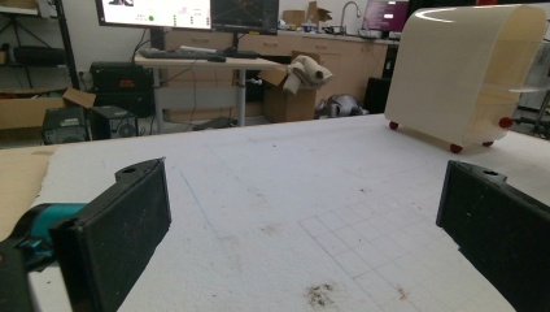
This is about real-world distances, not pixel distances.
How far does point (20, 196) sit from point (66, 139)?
4.175ft

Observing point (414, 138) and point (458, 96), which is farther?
point (414, 138)

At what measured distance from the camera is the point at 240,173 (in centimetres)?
33.5

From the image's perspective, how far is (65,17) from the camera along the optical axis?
227.3 centimetres

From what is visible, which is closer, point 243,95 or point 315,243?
point 315,243

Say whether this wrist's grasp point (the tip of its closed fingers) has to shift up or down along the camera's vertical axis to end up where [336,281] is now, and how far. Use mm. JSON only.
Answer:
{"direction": "down", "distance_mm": 78}

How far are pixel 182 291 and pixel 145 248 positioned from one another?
0.121 m

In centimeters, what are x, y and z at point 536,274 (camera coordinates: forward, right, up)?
(6.2, 5.8, -2.6)

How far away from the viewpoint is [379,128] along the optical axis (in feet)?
1.882

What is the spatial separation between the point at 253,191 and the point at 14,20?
3240 mm

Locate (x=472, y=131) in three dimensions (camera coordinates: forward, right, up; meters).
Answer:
(0.430, 0.304, 0.037)

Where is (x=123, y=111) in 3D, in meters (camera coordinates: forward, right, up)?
(1.521, -0.821, 0.244)

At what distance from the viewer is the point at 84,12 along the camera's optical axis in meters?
2.378

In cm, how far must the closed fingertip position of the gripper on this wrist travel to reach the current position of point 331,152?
31.6

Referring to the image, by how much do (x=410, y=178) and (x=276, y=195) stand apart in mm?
181

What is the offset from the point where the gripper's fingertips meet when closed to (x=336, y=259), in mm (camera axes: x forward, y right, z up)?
(98, 37, -70)

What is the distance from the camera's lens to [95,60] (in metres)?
2.510

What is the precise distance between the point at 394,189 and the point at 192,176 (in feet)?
0.763

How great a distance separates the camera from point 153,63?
1.405m

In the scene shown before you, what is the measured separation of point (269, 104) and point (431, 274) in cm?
246.0

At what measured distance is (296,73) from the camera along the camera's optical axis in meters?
2.271

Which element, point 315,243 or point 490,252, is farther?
point 315,243

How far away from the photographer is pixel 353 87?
3.023 m

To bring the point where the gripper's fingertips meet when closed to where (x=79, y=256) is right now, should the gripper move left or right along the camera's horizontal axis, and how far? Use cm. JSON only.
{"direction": "left", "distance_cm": 4.5}

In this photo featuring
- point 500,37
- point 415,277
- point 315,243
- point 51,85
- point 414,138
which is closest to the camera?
point 415,277

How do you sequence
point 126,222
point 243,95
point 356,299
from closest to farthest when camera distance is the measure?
point 126,222, point 356,299, point 243,95

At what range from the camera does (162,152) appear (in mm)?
375
